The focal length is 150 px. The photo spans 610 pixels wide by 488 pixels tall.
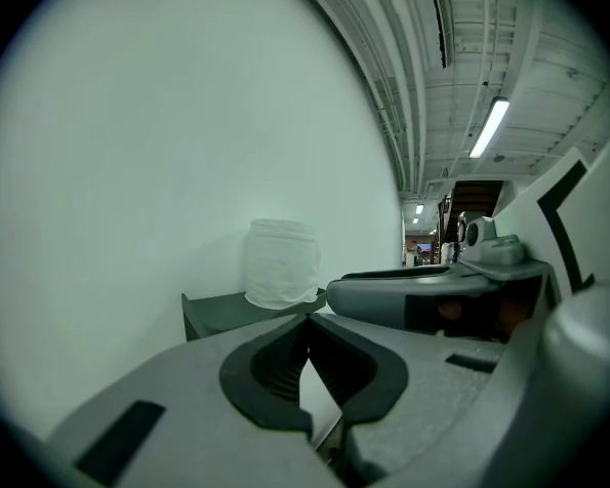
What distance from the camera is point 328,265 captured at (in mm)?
430

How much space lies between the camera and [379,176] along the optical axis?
3.862ft

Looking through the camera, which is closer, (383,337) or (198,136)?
(383,337)

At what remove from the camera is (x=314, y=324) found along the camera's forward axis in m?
0.096

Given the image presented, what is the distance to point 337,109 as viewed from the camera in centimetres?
49.6

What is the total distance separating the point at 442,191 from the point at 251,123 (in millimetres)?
5016

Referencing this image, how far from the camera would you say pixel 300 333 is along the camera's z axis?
9.3 centimetres

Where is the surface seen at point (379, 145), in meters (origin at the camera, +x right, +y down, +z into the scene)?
(0.771, -1.013, 1.329)

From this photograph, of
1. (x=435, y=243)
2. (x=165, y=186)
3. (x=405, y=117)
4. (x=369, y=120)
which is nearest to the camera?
(x=165, y=186)

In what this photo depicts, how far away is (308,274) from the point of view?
18.4cm

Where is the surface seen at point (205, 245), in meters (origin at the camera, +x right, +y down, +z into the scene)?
(-0.123, 0.003, 0.172)

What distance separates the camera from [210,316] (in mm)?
122

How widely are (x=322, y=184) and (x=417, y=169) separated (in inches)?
116.36

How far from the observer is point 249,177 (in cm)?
21.9

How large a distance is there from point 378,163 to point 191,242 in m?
1.448

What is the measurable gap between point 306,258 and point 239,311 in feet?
0.307

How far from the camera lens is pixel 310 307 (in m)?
0.187

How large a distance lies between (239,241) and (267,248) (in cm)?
6.3

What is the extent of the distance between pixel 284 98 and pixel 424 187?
4.095 meters

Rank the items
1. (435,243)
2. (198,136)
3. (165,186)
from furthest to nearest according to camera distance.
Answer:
(435,243)
(198,136)
(165,186)

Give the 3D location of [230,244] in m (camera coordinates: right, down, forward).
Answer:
(-0.102, 0.001, 0.199)

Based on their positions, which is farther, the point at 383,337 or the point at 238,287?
the point at 238,287

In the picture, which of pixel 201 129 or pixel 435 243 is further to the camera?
pixel 435 243
